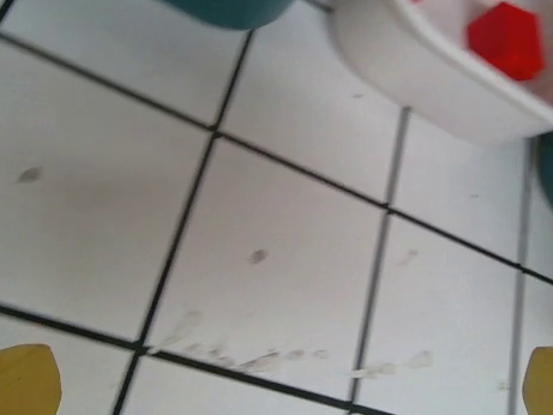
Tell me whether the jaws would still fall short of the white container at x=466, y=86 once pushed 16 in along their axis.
Nope

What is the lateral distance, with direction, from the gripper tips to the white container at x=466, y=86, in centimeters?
right 8.6

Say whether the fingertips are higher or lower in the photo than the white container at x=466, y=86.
Lower

